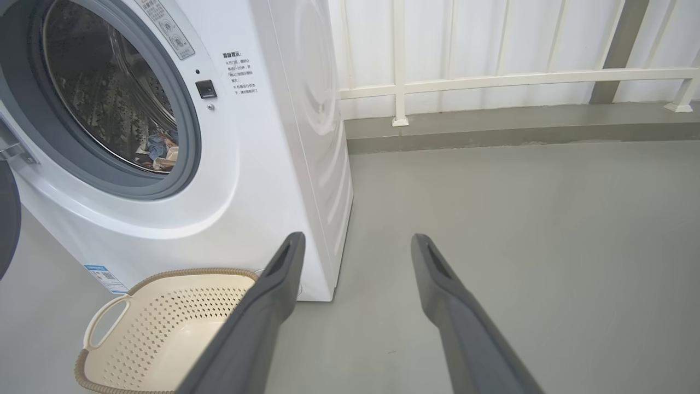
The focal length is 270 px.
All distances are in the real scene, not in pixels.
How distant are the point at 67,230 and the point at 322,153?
52.8 centimetres

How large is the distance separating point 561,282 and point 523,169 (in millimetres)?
450

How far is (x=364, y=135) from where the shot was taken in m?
1.06

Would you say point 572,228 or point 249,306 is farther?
point 572,228

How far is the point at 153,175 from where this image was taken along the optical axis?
45.9cm

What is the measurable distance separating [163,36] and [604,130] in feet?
4.22

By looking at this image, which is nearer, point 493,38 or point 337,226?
point 337,226

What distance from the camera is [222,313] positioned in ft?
1.82

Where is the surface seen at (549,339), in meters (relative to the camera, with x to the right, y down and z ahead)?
(0.329, 0.238, 0.430)

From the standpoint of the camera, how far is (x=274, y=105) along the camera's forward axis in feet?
1.05

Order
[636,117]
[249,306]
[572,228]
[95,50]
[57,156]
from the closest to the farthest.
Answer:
1. [249,306]
2. [57,156]
3. [95,50]
4. [572,228]
5. [636,117]

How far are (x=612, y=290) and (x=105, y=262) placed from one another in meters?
1.01

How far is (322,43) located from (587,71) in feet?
3.47

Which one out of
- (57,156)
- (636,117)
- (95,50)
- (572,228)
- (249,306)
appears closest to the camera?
(249,306)

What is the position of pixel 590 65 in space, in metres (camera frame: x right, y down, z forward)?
(0.908, -0.487, 0.972)

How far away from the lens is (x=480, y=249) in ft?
2.01

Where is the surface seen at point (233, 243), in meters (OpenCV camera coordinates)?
(-0.203, 0.085, 0.466)

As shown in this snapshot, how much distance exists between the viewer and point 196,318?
55.4 centimetres

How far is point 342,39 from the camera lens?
98.5 centimetres

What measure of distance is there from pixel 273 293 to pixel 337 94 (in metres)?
0.63

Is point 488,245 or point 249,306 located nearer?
point 249,306

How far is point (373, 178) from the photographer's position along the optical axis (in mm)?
938

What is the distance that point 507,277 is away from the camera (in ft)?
1.78
